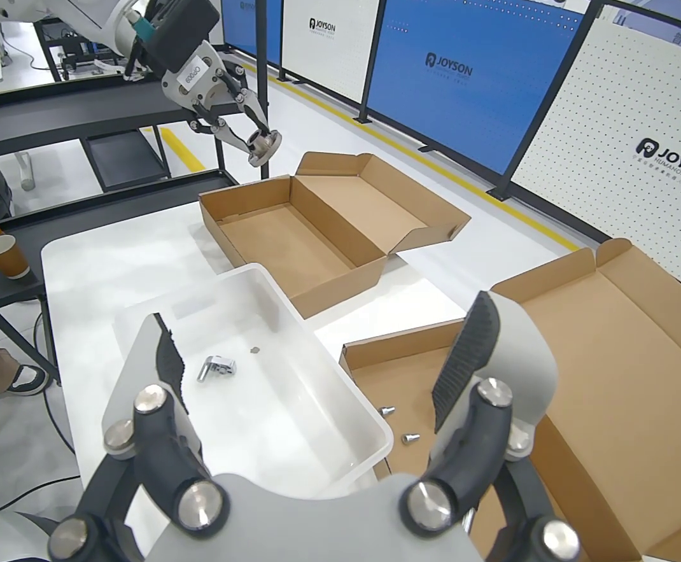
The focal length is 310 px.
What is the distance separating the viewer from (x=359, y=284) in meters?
0.523

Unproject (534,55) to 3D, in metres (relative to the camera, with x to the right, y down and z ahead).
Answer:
(1.059, -1.229, 1.607)

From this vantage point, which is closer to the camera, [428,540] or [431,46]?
[428,540]

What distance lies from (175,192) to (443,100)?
75.41 inches

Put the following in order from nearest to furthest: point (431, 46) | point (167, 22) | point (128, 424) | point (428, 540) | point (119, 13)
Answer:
point (428, 540)
point (128, 424)
point (167, 22)
point (119, 13)
point (431, 46)

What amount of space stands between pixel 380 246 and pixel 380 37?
2.436 m

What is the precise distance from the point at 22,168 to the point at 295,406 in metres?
2.193

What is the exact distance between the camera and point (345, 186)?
0.713 metres

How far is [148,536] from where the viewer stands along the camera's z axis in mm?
277

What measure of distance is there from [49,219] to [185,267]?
704mm

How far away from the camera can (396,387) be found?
0.423 metres

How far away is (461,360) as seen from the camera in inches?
3.78

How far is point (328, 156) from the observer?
2.336 feet

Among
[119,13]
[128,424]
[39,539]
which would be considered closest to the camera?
[128,424]

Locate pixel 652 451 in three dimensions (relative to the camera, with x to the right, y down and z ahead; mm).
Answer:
(360, 197, 335)

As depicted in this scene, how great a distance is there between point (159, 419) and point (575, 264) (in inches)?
21.50

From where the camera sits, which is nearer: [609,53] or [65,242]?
[65,242]

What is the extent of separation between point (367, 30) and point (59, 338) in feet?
9.173

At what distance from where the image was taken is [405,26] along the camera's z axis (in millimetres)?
2049

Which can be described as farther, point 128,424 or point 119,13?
point 119,13

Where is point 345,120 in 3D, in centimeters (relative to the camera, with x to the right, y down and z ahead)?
(2.9, -138.9, 265.6)

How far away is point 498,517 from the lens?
33.2 centimetres

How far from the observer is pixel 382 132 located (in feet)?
8.348
